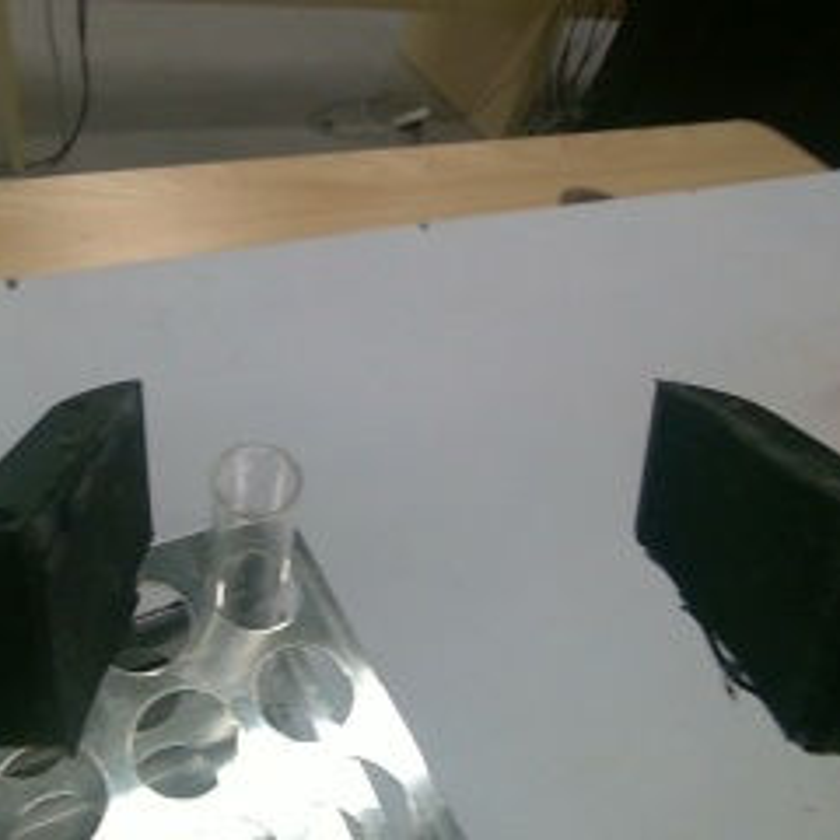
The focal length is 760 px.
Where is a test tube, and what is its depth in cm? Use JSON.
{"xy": [253, 477], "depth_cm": 12.6}
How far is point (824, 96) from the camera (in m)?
1.138
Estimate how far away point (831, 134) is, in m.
1.136
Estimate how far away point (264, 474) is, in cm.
12.7
